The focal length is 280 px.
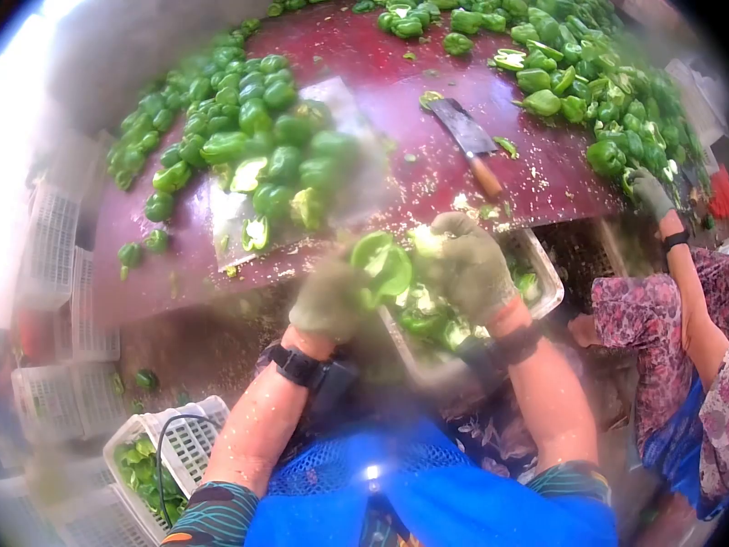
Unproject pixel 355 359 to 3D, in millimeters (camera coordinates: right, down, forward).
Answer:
(-13, 138, 434)

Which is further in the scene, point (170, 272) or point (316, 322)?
point (170, 272)

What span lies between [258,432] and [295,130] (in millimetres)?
537

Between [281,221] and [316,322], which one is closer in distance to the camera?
[316,322]

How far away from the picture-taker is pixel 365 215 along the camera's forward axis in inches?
20.33

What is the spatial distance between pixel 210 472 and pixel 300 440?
0.449 ft

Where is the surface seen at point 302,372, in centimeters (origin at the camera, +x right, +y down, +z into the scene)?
(-6.8, 10.8, 29.0)

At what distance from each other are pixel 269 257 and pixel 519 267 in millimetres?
535

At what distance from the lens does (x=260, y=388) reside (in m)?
0.284

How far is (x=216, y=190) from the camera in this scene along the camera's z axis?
0.584 m

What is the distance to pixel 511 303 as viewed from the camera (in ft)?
0.884

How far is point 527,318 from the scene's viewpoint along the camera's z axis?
0.888ft

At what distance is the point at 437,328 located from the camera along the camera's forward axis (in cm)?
49.2

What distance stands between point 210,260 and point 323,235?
264 mm

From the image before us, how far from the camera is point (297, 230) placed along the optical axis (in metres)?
0.538

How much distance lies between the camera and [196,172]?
1.979 ft

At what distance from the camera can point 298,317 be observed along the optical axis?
29.8 cm

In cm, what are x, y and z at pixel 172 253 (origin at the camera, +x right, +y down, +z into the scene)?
(-47.0, -5.6, 57.4)

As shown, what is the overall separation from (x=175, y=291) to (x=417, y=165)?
606 millimetres

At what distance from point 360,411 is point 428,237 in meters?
0.290

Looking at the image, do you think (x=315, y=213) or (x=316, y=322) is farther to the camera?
(x=315, y=213)
